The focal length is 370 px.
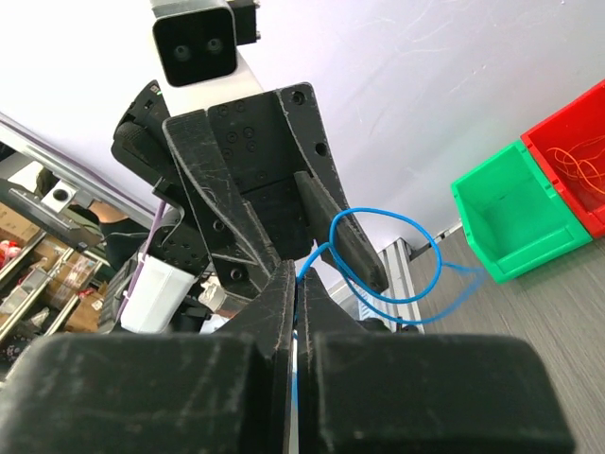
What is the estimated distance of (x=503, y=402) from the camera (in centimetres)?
3.1

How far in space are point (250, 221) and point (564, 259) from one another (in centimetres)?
46.4

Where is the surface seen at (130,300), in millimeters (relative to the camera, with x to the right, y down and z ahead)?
(-203, 86, 432)

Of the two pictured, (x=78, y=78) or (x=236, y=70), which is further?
(x=78, y=78)

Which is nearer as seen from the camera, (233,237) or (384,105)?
(233,237)

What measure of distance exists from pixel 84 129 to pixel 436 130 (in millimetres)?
624

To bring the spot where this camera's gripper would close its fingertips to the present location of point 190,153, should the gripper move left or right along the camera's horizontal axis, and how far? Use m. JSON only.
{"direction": "left", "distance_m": 0.053}

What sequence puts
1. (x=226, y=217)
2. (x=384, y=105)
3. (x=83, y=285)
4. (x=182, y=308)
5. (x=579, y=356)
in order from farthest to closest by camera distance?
(x=83, y=285), (x=384, y=105), (x=182, y=308), (x=579, y=356), (x=226, y=217)

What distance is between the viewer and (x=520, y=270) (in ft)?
1.543

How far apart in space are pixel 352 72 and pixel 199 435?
61.0 cm

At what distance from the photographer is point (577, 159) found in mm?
517

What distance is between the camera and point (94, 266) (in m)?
3.494

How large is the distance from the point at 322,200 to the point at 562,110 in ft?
1.609

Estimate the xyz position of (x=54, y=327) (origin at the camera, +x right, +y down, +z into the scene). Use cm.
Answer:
(-218.6, 88.5, 320.7)

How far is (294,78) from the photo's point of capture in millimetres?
589

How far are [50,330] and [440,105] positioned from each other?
3.736 meters

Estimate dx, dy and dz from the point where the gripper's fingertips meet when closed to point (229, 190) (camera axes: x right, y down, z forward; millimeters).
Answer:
(-33, -35, 30)

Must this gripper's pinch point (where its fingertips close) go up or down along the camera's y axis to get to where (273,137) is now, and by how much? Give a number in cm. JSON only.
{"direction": "up", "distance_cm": 6.8}

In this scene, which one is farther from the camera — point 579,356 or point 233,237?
point 579,356

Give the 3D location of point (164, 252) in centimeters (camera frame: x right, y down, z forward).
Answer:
(-13.0, 2.4, 34.4)

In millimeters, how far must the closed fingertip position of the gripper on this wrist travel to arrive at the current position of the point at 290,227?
73

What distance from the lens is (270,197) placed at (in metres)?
0.214

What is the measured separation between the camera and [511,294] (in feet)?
1.630

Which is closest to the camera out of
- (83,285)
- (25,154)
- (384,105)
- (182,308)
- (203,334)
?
(203,334)

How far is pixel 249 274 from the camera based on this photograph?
0.207 meters

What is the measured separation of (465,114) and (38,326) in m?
3.827

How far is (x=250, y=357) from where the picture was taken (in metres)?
0.041
